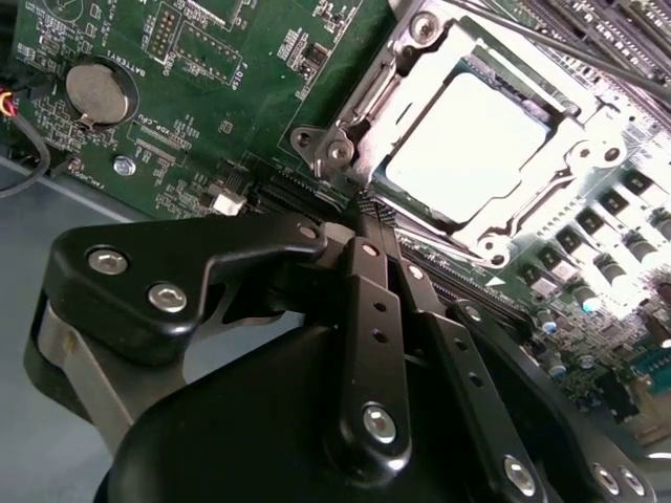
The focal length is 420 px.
I'd like the distance from the camera to the round coin battery seen at 98,91. Answer: It's roughly 136 mm from the lens.
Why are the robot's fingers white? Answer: They aren't white, the fingers are black with silver screws.
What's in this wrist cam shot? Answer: A black multi-fingered robot hand is reaching over a green motherboard with a brightly lit CPU socket area and a coin battery.
For this image, is the camera closer to the socket seen at 469,145 or not, when compared with point 537,430? Answer: no
Which is closer: point 592,396, point 576,58? Answer: The nearer one is point 576,58.
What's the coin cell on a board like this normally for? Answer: Keeping the clock and BIOS settings powered
